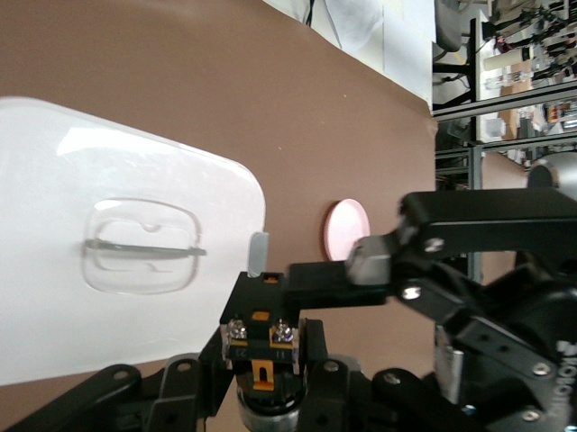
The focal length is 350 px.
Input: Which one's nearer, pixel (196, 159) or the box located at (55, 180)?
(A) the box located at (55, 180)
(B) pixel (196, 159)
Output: A
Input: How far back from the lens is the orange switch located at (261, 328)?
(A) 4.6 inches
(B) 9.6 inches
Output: A
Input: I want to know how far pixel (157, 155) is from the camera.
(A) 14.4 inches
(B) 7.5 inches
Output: A
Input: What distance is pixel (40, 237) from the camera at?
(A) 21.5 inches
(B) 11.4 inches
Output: B
